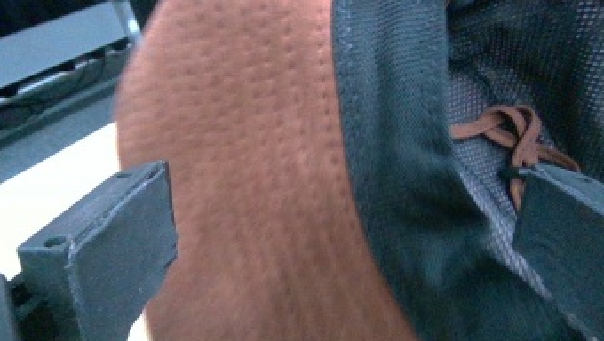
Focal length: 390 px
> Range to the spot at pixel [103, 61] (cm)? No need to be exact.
195 centimeters
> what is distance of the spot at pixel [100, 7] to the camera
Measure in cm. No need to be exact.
150 centimeters
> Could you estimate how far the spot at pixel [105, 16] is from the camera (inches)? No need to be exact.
60 inches
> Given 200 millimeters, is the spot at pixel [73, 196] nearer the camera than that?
no
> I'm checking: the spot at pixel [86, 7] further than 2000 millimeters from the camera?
no
